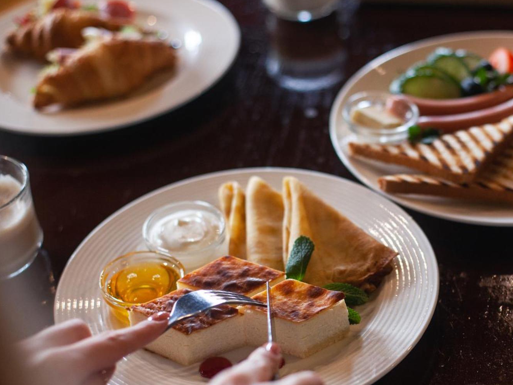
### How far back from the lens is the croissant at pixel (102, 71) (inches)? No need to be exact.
It's 36in away.

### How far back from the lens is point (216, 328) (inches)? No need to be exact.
It's 26in away.

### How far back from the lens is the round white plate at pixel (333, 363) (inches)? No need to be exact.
It's 26in away.

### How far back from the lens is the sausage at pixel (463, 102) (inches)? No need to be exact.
It's 35in away.

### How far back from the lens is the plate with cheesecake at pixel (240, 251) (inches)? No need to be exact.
It's 30in away.

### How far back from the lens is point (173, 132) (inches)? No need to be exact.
It's 35in away.

